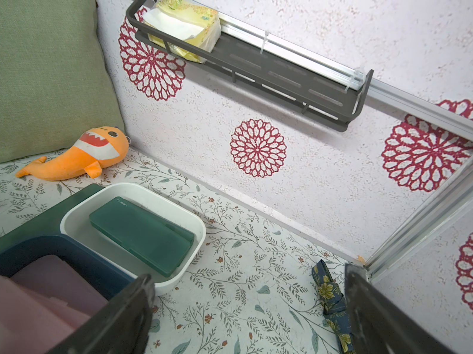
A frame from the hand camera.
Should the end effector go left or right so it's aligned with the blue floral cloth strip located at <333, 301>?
Easy: right.
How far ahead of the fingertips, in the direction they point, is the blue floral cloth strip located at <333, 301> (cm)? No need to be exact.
21 centimetres or so.
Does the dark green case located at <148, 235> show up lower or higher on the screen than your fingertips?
The dark green case located at <148, 235> is higher in the picture.
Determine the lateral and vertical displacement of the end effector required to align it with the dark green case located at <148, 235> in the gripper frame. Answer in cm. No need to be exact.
You'd move 21 centimetres left and 20 centimetres down.
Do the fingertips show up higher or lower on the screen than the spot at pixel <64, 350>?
The fingertips are higher in the photo.
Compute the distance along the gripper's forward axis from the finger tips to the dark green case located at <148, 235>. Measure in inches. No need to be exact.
Roughly 10 inches.
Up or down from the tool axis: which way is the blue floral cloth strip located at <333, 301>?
It's down.
